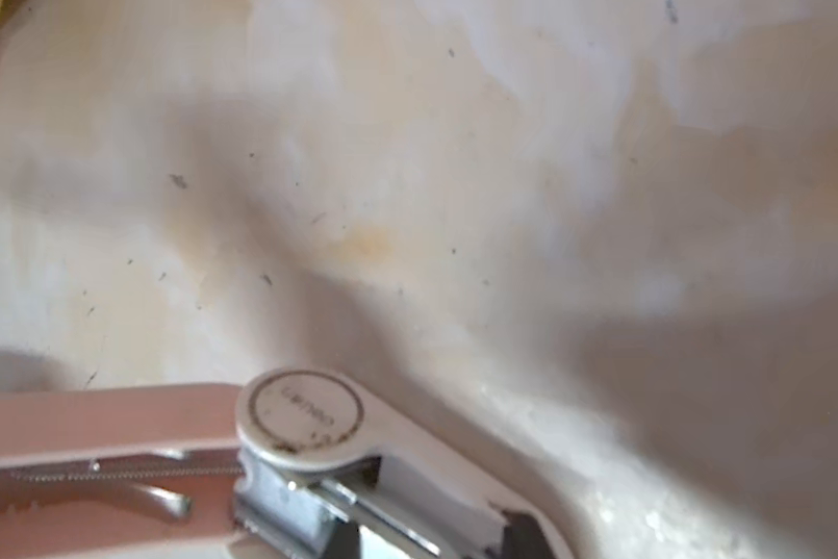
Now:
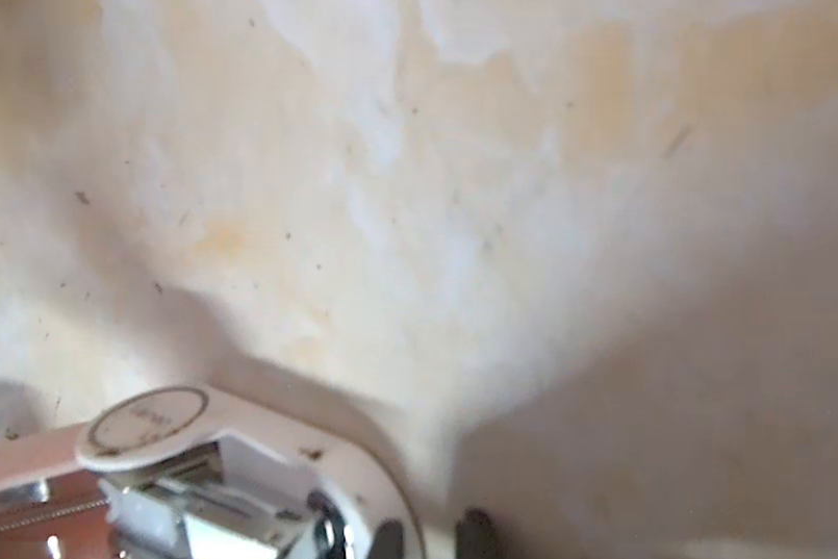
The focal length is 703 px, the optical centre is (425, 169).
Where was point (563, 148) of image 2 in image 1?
[793, 216]
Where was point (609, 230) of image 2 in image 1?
[827, 290]
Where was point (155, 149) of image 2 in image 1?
[295, 148]
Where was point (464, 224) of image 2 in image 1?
[670, 266]
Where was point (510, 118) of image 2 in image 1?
[741, 183]
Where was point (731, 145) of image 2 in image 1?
out of view
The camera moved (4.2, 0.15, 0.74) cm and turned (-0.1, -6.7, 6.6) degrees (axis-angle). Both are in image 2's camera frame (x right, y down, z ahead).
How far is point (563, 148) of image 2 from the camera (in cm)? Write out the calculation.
Same point in image 1: (793, 216)
Lens distortion: small
Without the rotation = (793, 216) rotated by (0.1, 6.7, -6.6) degrees = (908, 167)
Disparity in x = 908 − 563 = 345 px
Pixels from centre = 908 − 425 = 483 px
Depth = (focal length × move right − pixels from centre × move ahead) ÷ disparity = (703 × 4.2 − 483 × 0.74) ÷ 345 = (2952.6 − 357.42) ÷ 345 = 2595.18 ÷ 345 = 7.5 cm
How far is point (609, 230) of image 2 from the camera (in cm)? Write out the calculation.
Same point in image 1: (827, 290)
Lens distortion: small
Without the rotation = (827, 290) rotated by (0.1, 6.7, -6.6) degrees = (957, 243)
Disparity in x = 957 − 609 = 348 px
Pixels from centre = 957 − 425 = 532 px
Depth = (focal length × move right − pixels from centre × move ahead) ÷ disparity = (703 × 4.2 − 532 × 0.74) ÷ 348 = (2952.6 − 393.68) ÷ 348 = 2558.92 ÷ 348 = 7.4 cm
